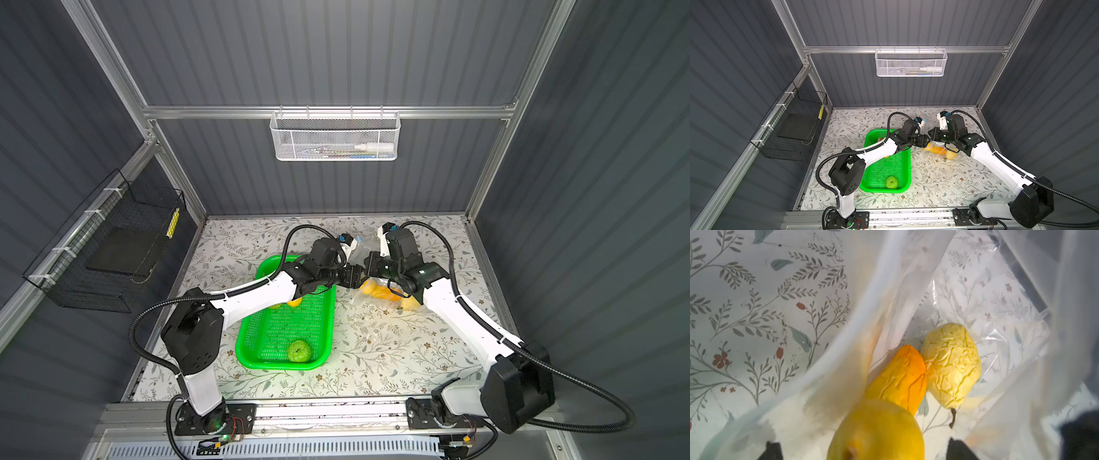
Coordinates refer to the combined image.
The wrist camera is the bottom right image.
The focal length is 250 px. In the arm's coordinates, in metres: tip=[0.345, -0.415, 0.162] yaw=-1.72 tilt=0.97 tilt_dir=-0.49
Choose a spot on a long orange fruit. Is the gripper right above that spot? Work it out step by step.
Long orange fruit: at (900, 380)
Going straight down, the gripper lands at: (791, 444)
Offset right in the image ≈ 0.085 m
Offset up in the image ≈ 0.049 m
Image right, in the arm's axes = (cos(yaw), sin(yaw)) = (cos(-1.72), sin(-1.72)) = (-0.149, -0.989)
Image up, in the arm's axes = (-sin(yaw), cos(yaw)) = (0.989, -0.149)
Move = offset right × image right + offset up × image up = 0.085 × (-0.149, -0.989) + 0.049 × (0.989, -0.149) = (0.036, -0.091) m
Target = tip + move = (0.345, -0.415) + (0.036, -0.091) = (0.381, -0.506) m
Length of the move = √(0.036² + (-0.091)²) = 0.098 m
Lined up (within 0.02 m)? 0.098 ≥ 0.02, so no
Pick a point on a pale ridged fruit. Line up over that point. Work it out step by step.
Pale ridged fruit: at (951, 362)
Going straight down, the gripper lands at: (791, 444)
Offset right in the image ≈ 0.143 m
Offset up in the image ≈ 0.069 m
Image right, in the arm's axes = (cos(yaw), sin(yaw)) = (cos(-1.72), sin(-1.72)) = (-0.149, -0.989)
Image up, in the arm's axes = (-sin(yaw), cos(yaw)) = (0.989, -0.149)
Move = offset right × image right + offset up × image up = 0.143 × (-0.149, -0.989) + 0.069 × (0.989, -0.149) = (0.047, -0.152) m
Target = tip + move = (0.345, -0.415) + (0.047, -0.152) = (0.392, -0.567) m
Length of the move = √(0.047² + (-0.152)²) = 0.159 m
Lined up to begin with (within 0.02 m)? 0.159 ≥ 0.02, so no
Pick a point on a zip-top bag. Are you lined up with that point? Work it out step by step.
Zip-top bag: at (1003, 293)
Going straight down, the gripper lands at: (791, 444)
Offset right in the image ≈ 0.335 m
Offset up in the image ≈ 0.210 m
Image right, in the arm's axes = (cos(yaw), sin(yaw)) = (cos(-1.72), sin(-1.72)) = (-0.149, -0.989)
Image up, in the arm's axes = (-sin(yaw), cos(yaw)) = (0.989, -0.149)
Move = offset right × image right + offset up × image up = 0.335 × (-0.149, -0.989) + 0.210 × (0.989, -0.149) = (0.158, -0.363) m
Target = tip + move = (0.345, -0.415) + (0.158, -0.363) = (0.503, -0.778) m
Length of the move = √(0.158² + (-0.363)²) = 0.396 m
Lined up (within 0.02 m)? 0.396 ≥ 0.02, so no
